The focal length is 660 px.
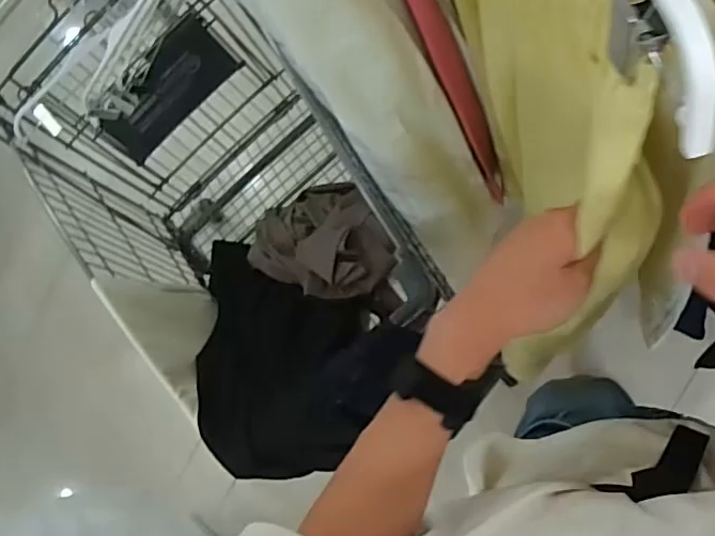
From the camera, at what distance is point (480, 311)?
1.378 ft

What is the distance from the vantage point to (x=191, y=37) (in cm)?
103.1

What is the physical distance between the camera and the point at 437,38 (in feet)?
2.29

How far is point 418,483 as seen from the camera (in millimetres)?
401

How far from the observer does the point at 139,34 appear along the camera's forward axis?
965 millimetres

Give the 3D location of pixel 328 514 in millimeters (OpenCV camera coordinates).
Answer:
(-24, 154, 399)

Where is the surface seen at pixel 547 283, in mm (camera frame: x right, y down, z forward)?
(122, 10, 413)

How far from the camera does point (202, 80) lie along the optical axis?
43.67 inches

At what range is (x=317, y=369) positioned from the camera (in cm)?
82.3

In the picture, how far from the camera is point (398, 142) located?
0.77m

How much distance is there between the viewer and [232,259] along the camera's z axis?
45.27 inches
